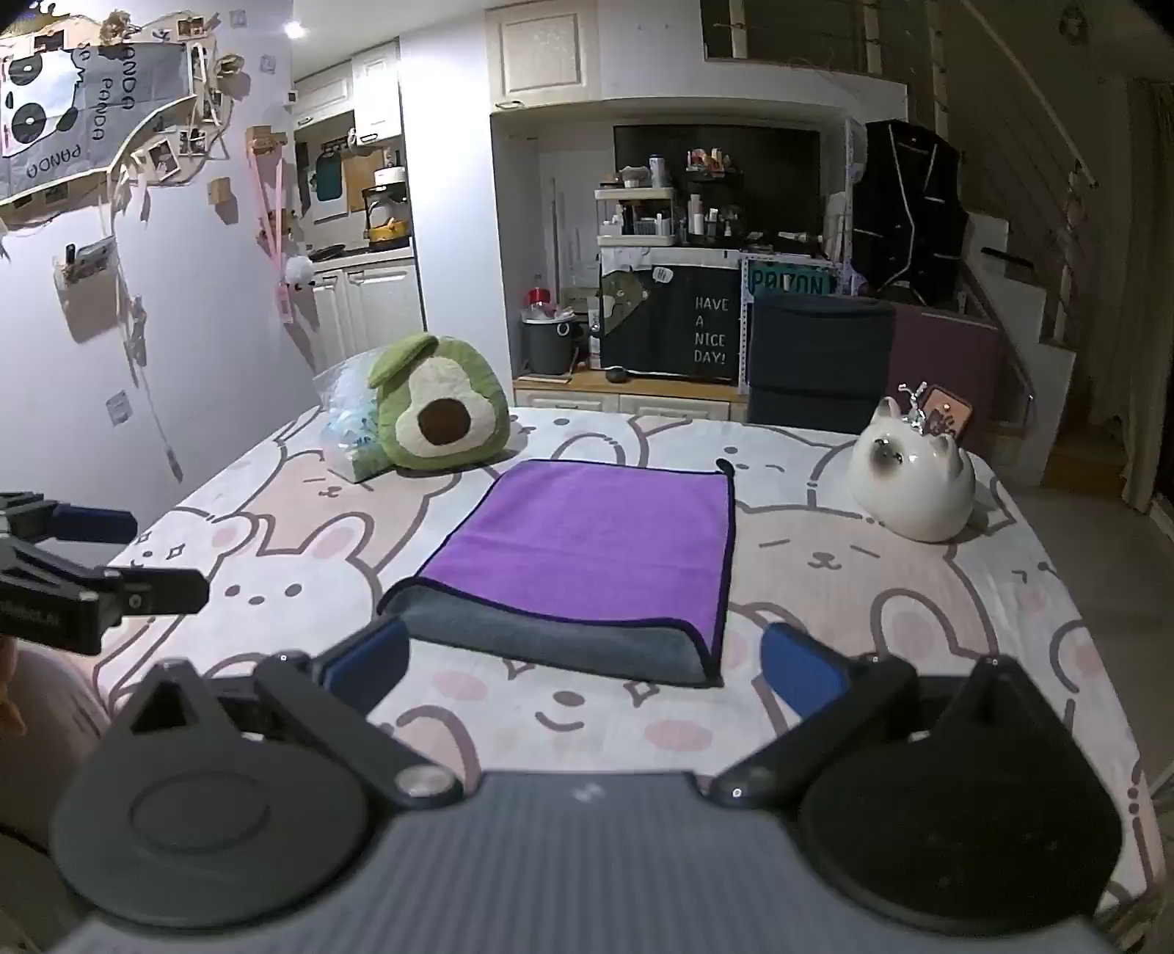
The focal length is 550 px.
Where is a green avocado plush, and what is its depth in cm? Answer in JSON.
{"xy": [442, 398], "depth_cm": 69.9}
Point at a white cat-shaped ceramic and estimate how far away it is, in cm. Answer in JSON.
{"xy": [915, 481], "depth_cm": 51.7}
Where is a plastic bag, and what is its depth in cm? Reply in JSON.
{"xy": [352, 452], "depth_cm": 69.2}
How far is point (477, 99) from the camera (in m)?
1.83
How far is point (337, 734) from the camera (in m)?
0.06
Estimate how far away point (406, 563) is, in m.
0.56
